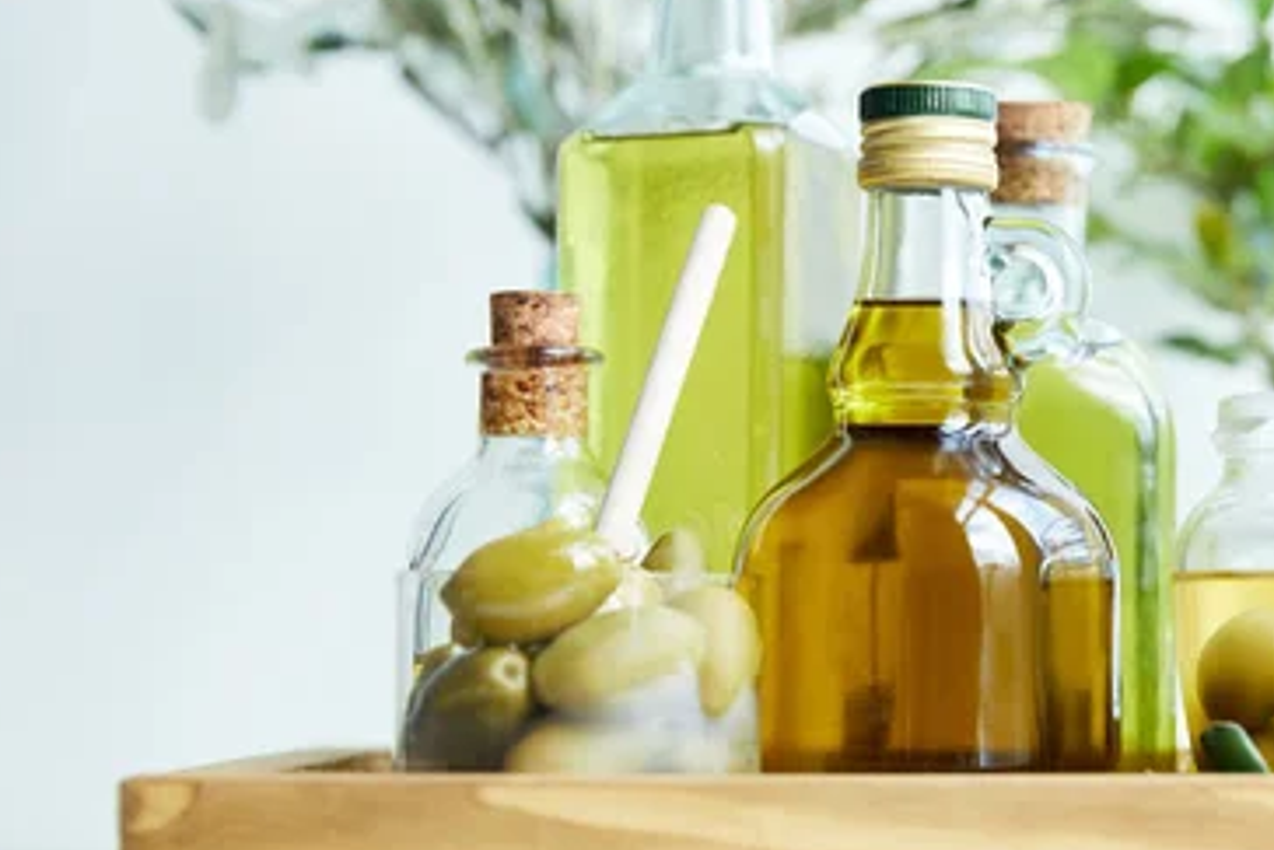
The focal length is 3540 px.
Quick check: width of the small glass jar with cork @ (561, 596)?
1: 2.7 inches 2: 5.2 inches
1
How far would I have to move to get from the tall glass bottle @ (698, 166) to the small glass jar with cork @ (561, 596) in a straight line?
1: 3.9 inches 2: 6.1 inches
2
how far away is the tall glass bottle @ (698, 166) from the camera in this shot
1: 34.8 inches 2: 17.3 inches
1
